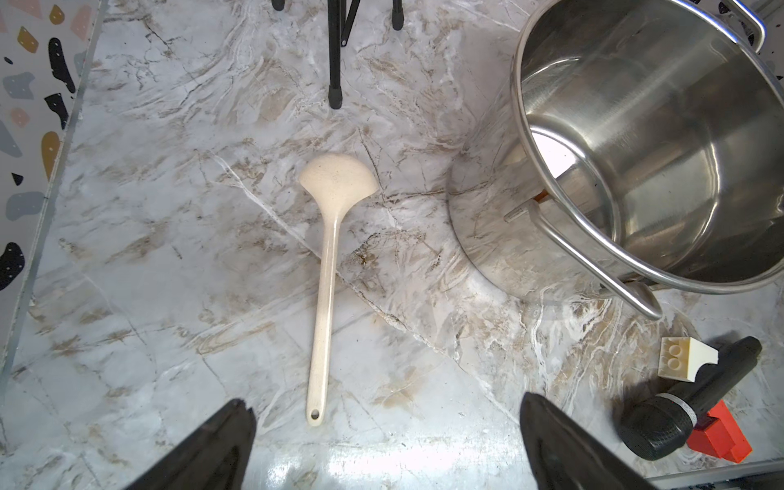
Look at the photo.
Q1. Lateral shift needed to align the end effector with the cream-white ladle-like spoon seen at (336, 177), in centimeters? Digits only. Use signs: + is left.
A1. +5.3

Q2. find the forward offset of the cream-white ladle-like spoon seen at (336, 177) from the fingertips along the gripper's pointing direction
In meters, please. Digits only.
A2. 0.224

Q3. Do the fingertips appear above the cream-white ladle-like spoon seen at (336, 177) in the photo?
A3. no

